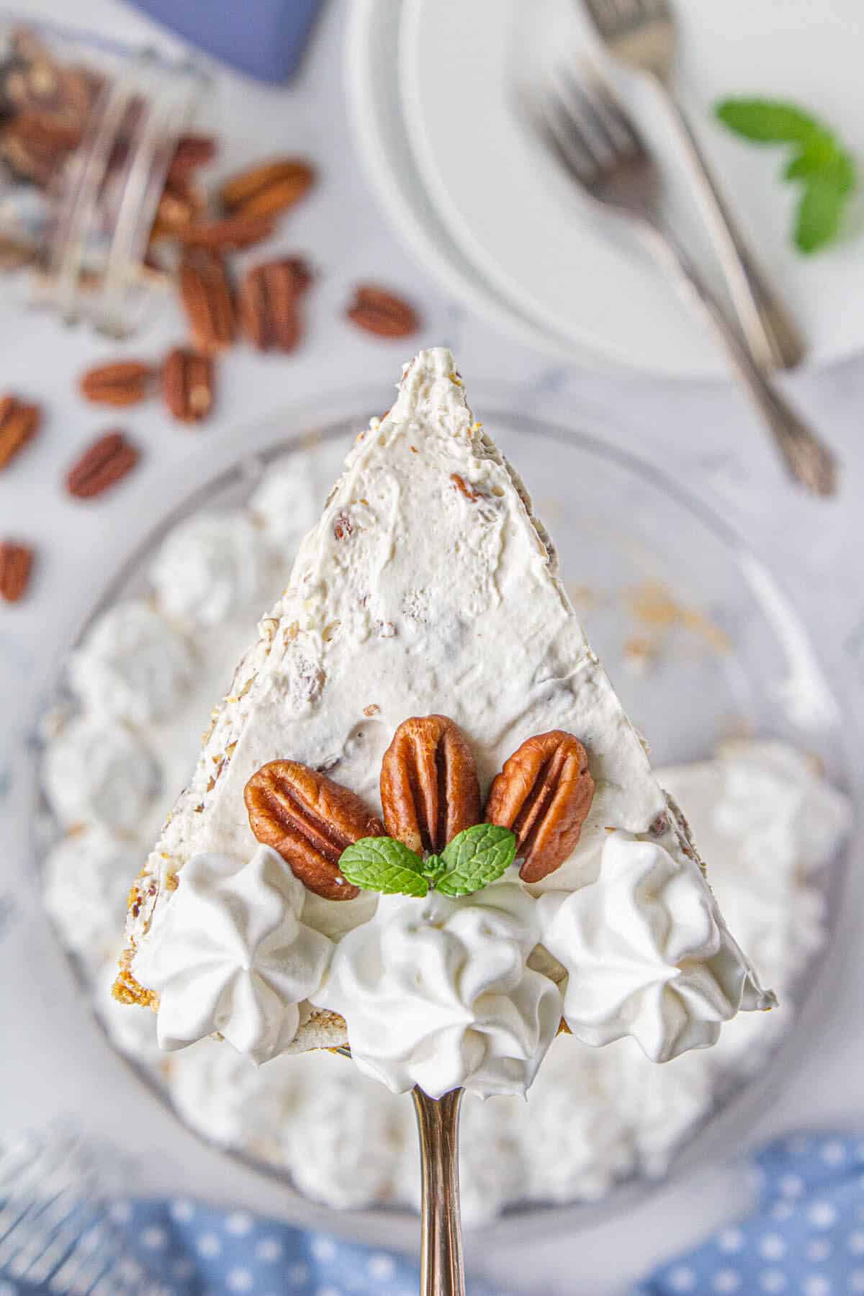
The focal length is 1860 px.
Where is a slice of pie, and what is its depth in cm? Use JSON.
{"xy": [482, 706], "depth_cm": 37.3}
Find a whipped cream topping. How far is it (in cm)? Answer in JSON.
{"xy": [447, 993], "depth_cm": 35.3}
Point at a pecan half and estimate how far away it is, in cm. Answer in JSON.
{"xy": [543, 800], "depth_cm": 36.4}
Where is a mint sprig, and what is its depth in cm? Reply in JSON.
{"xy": [434, 870], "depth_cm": 36.1}
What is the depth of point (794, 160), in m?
0.503
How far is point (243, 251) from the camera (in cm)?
53.3
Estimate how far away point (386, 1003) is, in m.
0.359
